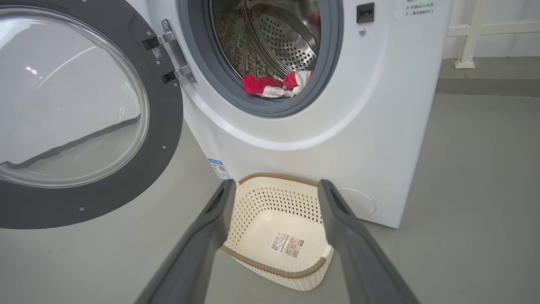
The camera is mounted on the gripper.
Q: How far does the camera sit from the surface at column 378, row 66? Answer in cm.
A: 30.2
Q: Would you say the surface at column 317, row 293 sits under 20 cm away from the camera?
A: nope
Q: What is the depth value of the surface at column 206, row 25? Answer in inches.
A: 18.1
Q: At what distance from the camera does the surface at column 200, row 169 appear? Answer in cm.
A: 93.4
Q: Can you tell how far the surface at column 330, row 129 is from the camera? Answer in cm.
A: 41.8
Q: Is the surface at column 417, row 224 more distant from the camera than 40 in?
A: nope
